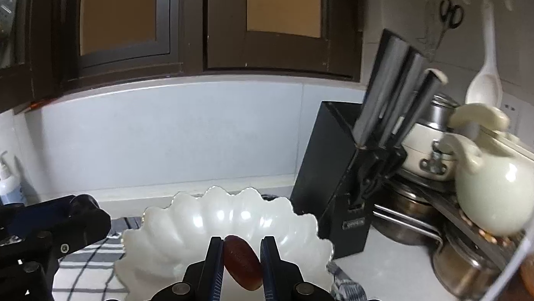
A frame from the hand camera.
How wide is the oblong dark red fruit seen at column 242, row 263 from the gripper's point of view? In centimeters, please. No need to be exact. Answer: Approximately 2 cm.
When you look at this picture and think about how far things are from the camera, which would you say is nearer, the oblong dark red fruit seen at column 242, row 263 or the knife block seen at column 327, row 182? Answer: The oblong dark red fruit.
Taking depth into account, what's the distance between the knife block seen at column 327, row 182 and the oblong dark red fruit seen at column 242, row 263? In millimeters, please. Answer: Approximately 236 mm.
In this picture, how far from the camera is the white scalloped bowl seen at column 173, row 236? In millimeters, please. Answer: Approximately 367 mm.
